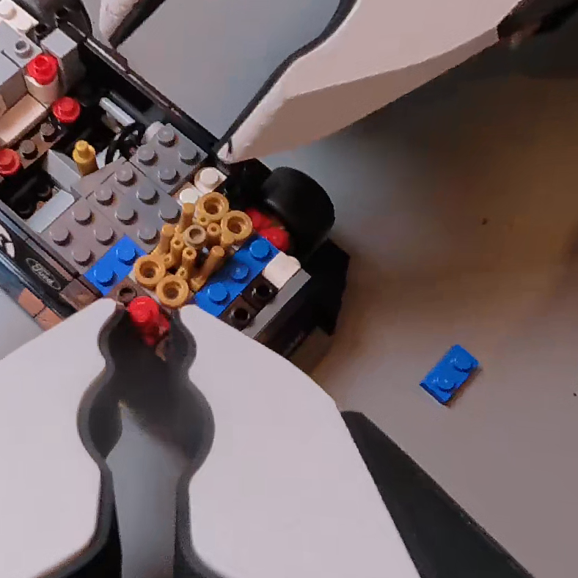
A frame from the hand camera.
Input: What's the distance from my viewpoint to pixel (357, 462)? Roughly is fine.
Output: 3in
Input: Looking from the camera, how much further away is pixel (360, 134) than pixel (271, 85)? Roughly is fine.
Output: 3in
Input: By how much does the camera's distance to pixel (481, 194) exceed its distance to pixel (272, 216)? Roughly is fine.
Output: 2in
Input: Depth reading at pixel (218, 50)? Roughly is fine.
Output: 8in
